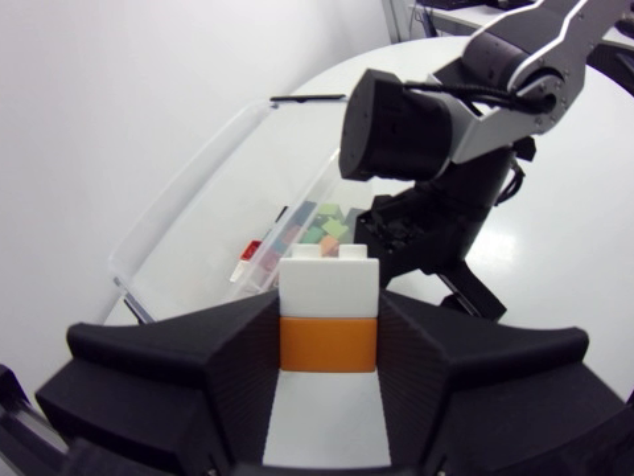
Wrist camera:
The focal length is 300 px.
Input: What's the camera depth reading for point <317, 179>? Use a full sentence.
Output: In camera coordinates, point <317, 179> has a depth of 8.7 inches.
Input: Is the distance from the camera to point <399, 115> greater than the distance to point <386, 250>? Answer yes or no.
Output: no
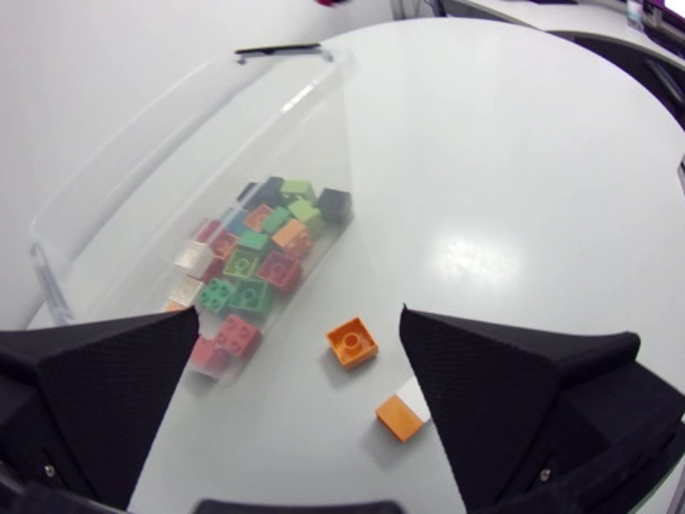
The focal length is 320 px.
Input: What's the camera depth reading for point <219, 103>? Use a full sentence.
Output: In camera coordinates, point <219, 103> has a depth of 12.3 inches.
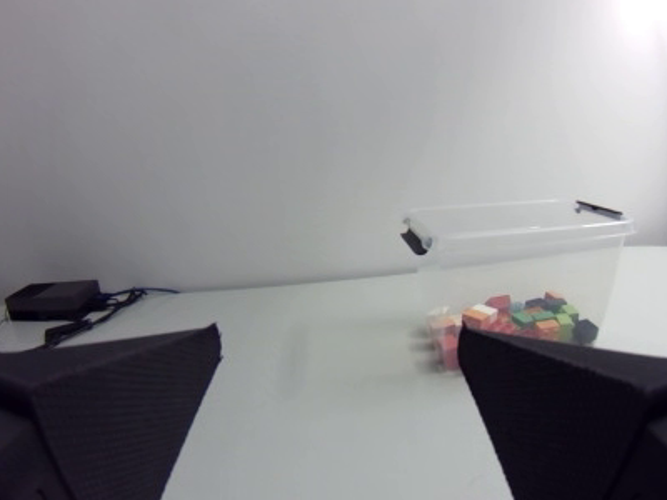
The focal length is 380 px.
Input: What's the camera depth reading for point <147, 170>? Use a full sentence.
Output: In camera coordinates, point <147, 170> has a depth of 29.4 inches.
